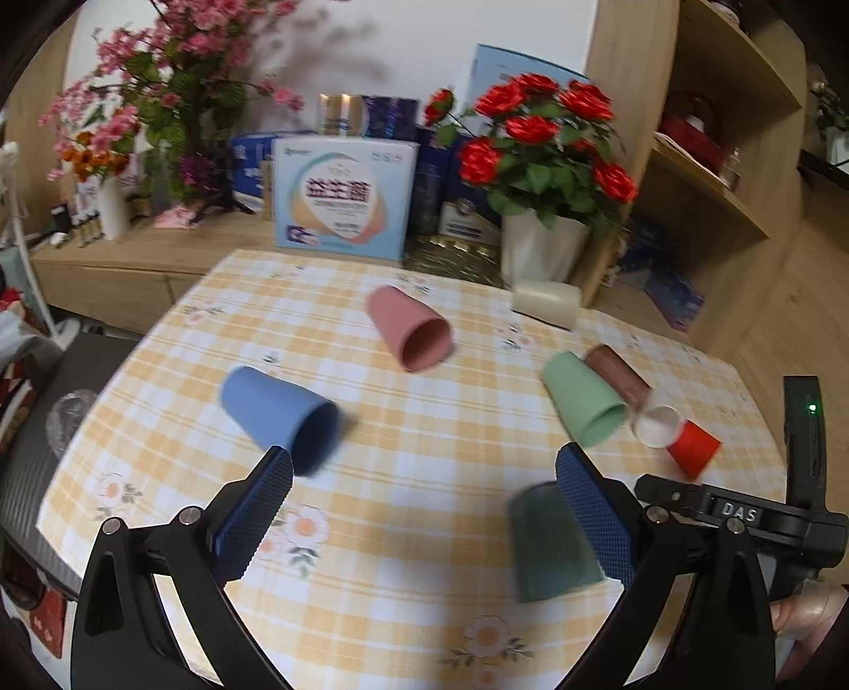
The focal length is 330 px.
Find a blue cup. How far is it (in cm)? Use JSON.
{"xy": [278, 413], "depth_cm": 22.5}
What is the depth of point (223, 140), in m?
0.603
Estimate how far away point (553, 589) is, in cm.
19.9
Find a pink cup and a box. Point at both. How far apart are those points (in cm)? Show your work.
Pink cup: at (423, 348), depth: about 39.2 cm
Box: at (340, 190), depth: about 53.3 cm
Offset across the image: about 32.9 cm
Depth offset = 53.3 - 39.2 = 14.1 cm
Distance = sqrt(offset across the image^2 + depth offset^2) = sqrt(32.9^2 + 14.1^2) = 35.8 cm
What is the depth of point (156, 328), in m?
0.348
